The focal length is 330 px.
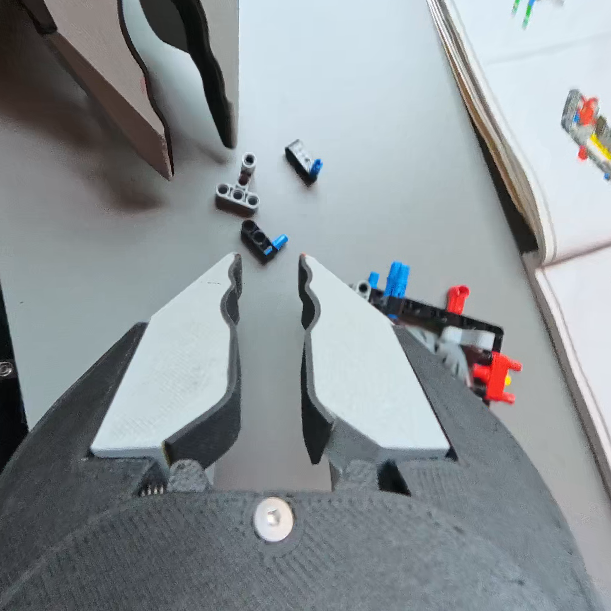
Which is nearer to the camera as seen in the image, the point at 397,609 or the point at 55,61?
the point at 397,609

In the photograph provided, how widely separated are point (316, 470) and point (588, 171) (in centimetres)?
23.1

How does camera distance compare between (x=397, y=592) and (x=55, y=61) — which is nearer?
(x=397, y=592)

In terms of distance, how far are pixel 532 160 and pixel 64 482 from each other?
0.820 feet

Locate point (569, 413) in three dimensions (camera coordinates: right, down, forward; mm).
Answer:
(150, 61, 216)

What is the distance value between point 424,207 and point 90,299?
0.611 ft

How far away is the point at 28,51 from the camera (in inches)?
5.80

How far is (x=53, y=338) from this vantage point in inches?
5.83

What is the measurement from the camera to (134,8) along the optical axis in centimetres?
16.0

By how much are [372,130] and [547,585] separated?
19.8cm

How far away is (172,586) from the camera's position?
0.043 m

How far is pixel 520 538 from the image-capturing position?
5.7 cm

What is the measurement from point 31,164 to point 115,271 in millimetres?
67

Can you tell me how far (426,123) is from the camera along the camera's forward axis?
201 millimetres

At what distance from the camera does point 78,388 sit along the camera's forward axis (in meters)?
0.070

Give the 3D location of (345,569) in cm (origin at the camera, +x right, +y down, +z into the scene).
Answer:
(0.5, 3.5, 4.7)

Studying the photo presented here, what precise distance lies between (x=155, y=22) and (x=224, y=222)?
0.101 meters

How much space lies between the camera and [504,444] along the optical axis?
7.1cm

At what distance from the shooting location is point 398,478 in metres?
0.064

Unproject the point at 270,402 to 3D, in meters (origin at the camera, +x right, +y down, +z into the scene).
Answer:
(-0.020, 0.049, 0.173)
